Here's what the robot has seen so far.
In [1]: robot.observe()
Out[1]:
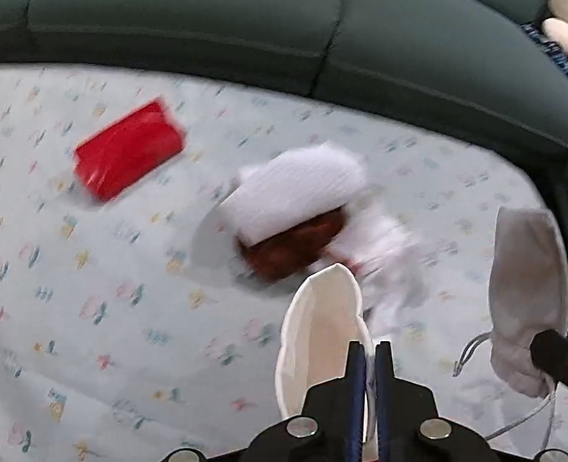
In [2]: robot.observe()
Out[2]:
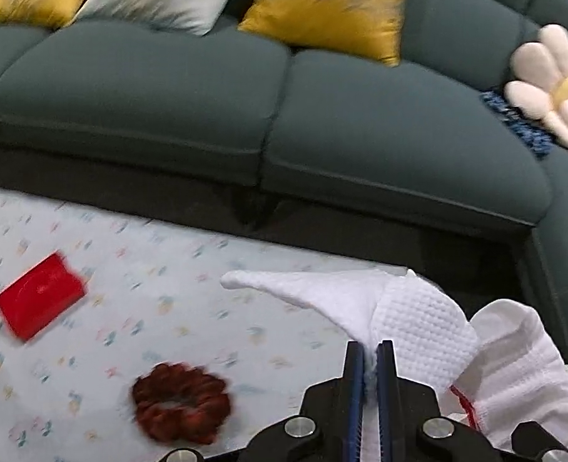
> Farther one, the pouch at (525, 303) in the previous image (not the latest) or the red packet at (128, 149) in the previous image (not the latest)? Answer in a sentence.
The red packet is more distant.
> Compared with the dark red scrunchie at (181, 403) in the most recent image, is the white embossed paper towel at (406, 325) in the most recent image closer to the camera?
yes
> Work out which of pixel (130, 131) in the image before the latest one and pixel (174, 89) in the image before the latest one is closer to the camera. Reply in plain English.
Pixel (130, 131) in the image before the latest one, I think.
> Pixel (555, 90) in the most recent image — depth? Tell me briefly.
About 40.1 inches.
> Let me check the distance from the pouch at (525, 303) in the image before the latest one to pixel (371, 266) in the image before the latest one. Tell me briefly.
approx 4.9 inches
